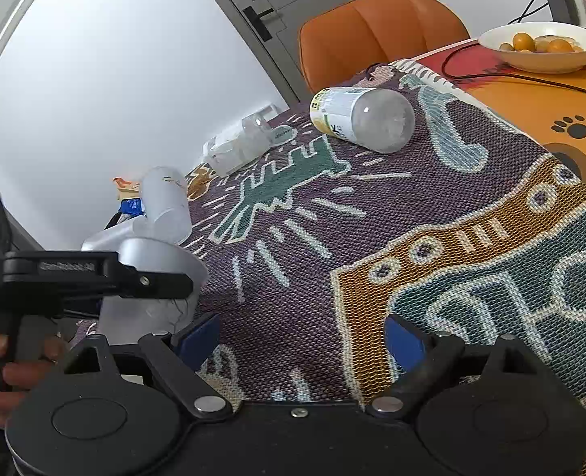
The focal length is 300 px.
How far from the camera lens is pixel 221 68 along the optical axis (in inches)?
58.44

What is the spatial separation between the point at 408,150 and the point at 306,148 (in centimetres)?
15.2

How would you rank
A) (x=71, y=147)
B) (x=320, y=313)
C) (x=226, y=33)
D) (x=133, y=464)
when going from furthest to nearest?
(x=71, y=147), (x=226, y=33), (x=320, y=313), (x=133, y=464)

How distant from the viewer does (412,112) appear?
24.1cm

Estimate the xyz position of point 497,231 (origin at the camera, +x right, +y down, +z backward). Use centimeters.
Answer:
(12.0, -0.5, -14.9)

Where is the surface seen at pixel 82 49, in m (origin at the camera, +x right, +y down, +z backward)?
(-1.327, -1.190, -1.264)

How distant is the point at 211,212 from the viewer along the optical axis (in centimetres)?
39.9

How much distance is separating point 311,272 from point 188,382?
0.158m

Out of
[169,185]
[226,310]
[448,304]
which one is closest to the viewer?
[448,304]

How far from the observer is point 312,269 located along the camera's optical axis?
218mm

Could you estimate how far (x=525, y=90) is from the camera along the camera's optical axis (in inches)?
9.24

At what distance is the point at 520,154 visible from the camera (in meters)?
0.158

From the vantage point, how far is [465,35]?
0.541 meters

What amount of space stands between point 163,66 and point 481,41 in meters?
1.691

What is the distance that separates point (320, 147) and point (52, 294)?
316mm

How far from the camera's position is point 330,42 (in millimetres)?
657

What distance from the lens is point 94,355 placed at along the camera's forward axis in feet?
0.241

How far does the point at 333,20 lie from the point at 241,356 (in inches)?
32.08

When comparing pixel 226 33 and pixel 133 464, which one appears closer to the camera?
pixel 133 464

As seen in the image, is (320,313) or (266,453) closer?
(266,453)

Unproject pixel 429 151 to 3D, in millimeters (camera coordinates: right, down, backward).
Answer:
(118, -76, -238)

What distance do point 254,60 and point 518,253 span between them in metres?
1.700

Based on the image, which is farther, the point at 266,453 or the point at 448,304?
the point at 448,304
